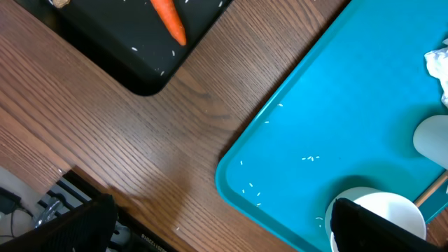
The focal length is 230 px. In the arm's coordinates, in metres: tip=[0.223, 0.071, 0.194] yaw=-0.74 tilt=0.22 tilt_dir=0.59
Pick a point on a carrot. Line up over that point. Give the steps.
Carrot: at (178, 35)
Where the gripper would land: (215, 114)
Error right in the image ~ -0.041 m
Error up in the image ~ 0.092 m
Image right, in the arm's axes = (cos(yaw), sin(yaw)) = (cos(-0.74), sin(-0.74)) = (0.738, -0.674)
Image up, in the arm's axes = (-sin(yaw), cos(yaw)) = (0.674, 0.738)
Move = error right * image right + error up * image up = -0.041 * (0.738, -0.674) + 0.092 * (0.674, 0.738) = (0.032, 0.096) m
New position = tip + move = (0.223, 0.071) + (0.032, 0.096) = (0.255, 0.167) m
Length of the move = sqrt(0.032**2 + 0.096**2) = 0.101 m
Lined up before moving (within 0.02 m)? 0.101 >= 0.02, so no
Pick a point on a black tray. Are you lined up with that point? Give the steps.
Black tray: at (106, 26)
Where the gripper would land: (215, 114)
Error right in the image ~ -0.125 m
Error up in the image ~ 0.103 m
Image right, in the arm's axes = (cos(yaw), sin(yaw)) = (cos(-0.74), sin(-0.74)) = (0.738, -0.674)
Image up, in the arm's axes = (-sin(yaw), cos(yaw)) = (0.674, 0.738)
Move = error right * image right + error up * image up = -0.125 * (0.738, -0.674) + 0.103 * (0.674, 0.738) = (-0.023, 0.160) m
New position = tip + move = (0.223, 0.071) + (-0.023, 0.160) = (0.200, 0.231) m
Length of the move = sqrt((-0.023)**2 + 0.160**2) = 0.162 m
Lined up (within 0.02 m)? 0.162 >= 0.02, so no
